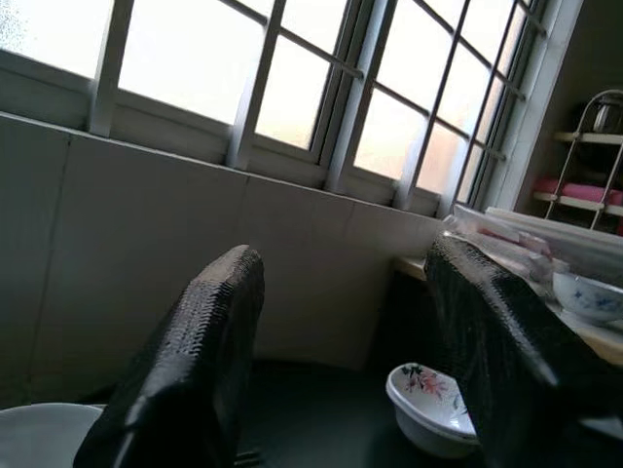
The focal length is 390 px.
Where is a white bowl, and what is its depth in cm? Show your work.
Pixel: (596, 301)
Opposite edges: (582, 319), (592, 280)
Size in the image = √((592 − 582)² + (319 − 280)²) = 40 px
Actual size ≈ 6.2 cm
Depth = focal length × actual size ÷ size in the image = 390 × 6.2 ÷ 40 = 60.5 cm
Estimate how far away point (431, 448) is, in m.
0.430
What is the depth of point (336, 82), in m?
0.671
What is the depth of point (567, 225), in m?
0.819
